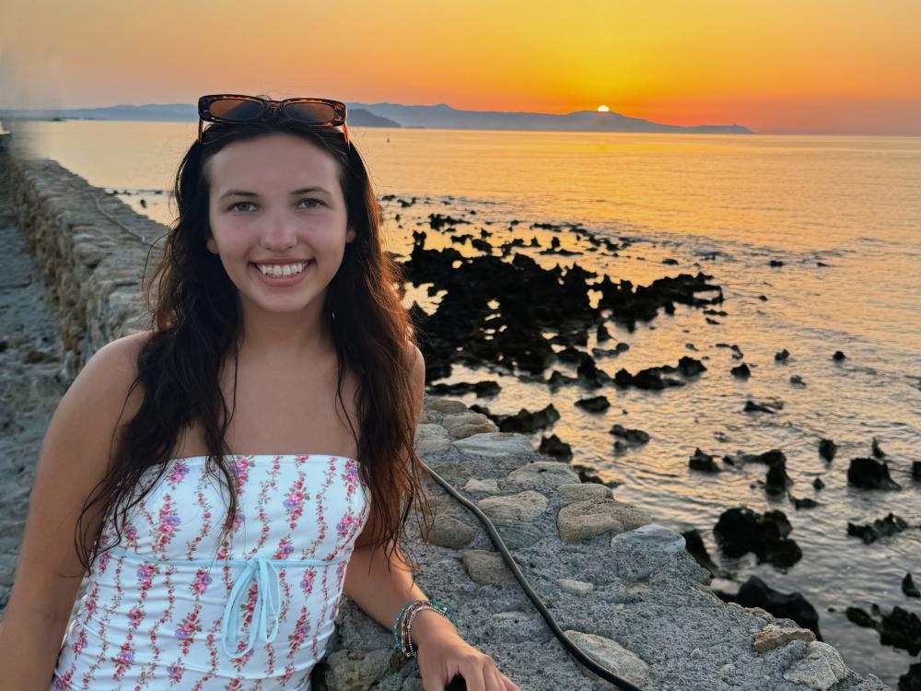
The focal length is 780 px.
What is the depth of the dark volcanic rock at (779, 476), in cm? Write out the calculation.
Opposite edges: (778, 461), (778, 495)
Physical size ≈ 32.3 cm
Size in the image = 495 - 461 = 34 px
Depth = focal length · physical size / size in the image = 780 · 32.3 / 34 = 741.0 cm
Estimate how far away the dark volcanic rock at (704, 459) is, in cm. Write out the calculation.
Opposite edges: (690, 456), (720, 471)
Physical size ≈ 33.4 cm
Size in the image = √((720 - 690)² + (471 - 456)²) = 34 px
Depth = focal length · physical size / size in the image = 780 · 33.4 / 34 = 766.2 cm
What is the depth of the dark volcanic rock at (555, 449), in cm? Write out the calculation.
Opposite edges: (540, 441), (573, 454)
Physical size ≈ 35.1 cm
Size in the image = √((573 - 540)² + (454 - 441)²) = 35 px
Depth = focal length · physical size / size in the image = 780 · 35.1 / 35 = 782.2 cm
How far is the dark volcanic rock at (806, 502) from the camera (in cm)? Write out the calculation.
Opposite edges: (790, 501), (819, 504)
Physical size ≈ 27.0 cm
Size in the image = √((819 - 790)² + (504 - 501)²) = 29 px
Depth = focal length · physical size / size in the image = 780 · 27.0 / 29 = 726.2 cm
